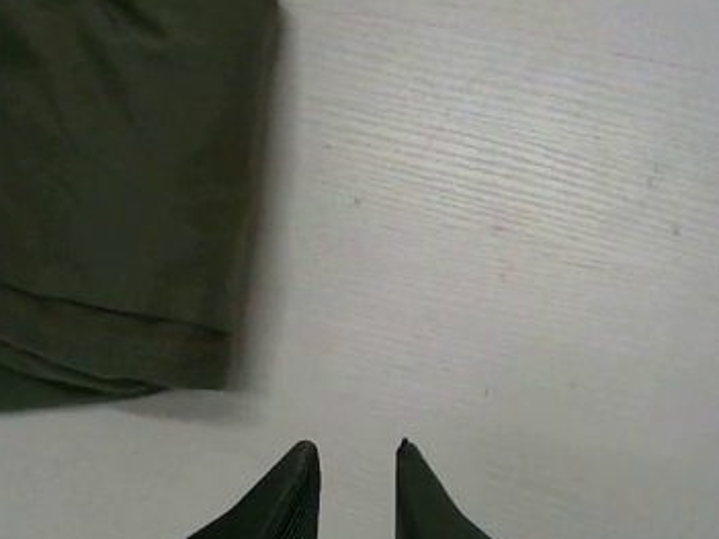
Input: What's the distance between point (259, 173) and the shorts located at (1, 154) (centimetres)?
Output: around 11.1 centimetres
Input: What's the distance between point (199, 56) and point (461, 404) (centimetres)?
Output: around 18.6 centimetres
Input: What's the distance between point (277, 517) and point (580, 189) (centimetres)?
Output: around 28.9 centimetres
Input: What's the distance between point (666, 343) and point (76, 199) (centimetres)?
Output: around 25.5 centimetres
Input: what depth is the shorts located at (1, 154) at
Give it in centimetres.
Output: around 35.4 centimetres
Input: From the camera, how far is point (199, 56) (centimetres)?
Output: around 34.8 centimetres
